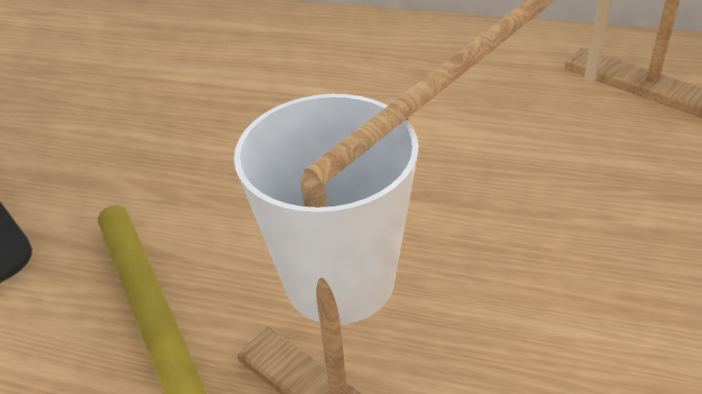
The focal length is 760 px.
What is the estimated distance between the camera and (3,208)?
0.632 meters

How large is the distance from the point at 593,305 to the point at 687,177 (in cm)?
16.6

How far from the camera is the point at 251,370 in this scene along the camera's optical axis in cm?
50.8

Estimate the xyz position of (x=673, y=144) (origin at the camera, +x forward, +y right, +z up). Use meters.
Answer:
(0.659, 0.278, 0.046)

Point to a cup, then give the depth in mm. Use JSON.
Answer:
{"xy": [326, 233], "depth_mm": 356}

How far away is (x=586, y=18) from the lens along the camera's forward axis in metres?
0.810

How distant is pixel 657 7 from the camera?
0.781m

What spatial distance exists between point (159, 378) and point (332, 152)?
0.229m

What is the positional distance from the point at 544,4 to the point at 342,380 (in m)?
0.252

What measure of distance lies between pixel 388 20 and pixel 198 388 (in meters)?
0.502

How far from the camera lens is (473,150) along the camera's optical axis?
0.668m

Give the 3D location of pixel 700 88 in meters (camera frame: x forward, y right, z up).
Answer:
(0.696, 0.317, 0.099)

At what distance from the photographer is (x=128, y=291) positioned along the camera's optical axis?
54.3cm

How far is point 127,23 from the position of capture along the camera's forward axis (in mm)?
872

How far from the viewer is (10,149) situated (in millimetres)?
708
